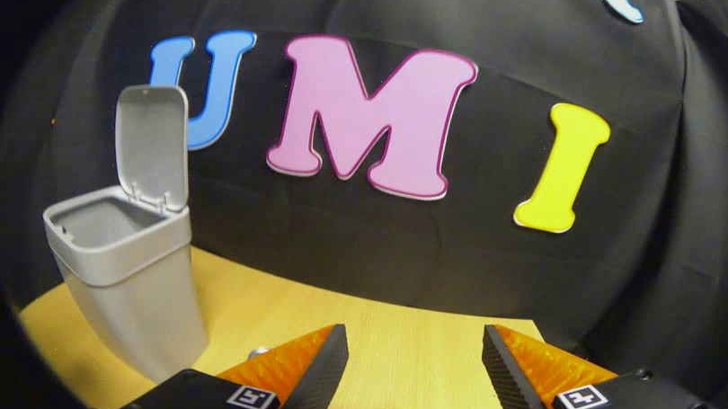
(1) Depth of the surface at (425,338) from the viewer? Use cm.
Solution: 57.4
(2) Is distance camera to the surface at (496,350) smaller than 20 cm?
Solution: Yes.
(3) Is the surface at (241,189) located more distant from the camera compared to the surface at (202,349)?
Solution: Yes.
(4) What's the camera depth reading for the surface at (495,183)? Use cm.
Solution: 48.9
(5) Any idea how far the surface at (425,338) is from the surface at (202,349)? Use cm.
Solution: 48.3
